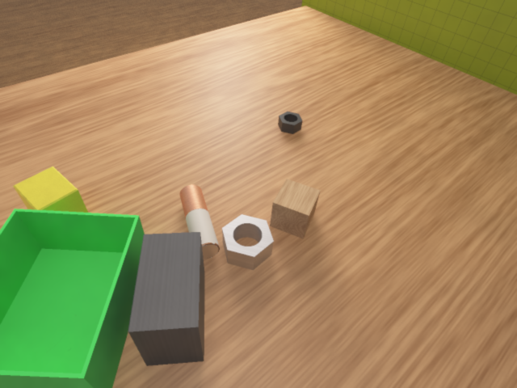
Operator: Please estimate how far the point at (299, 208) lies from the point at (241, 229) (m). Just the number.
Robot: 0.052
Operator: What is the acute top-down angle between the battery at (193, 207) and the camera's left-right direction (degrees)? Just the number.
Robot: 71
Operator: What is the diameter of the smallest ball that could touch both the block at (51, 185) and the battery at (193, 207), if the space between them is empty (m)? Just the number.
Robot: 0.082
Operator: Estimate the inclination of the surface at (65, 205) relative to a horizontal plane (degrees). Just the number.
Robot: 90
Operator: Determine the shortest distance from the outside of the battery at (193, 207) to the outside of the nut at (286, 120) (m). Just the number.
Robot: 0.141
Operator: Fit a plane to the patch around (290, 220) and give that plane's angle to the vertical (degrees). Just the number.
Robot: 0
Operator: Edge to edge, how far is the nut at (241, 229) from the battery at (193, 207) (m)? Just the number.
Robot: 0.005
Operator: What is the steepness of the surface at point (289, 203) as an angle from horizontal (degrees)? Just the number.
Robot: 1
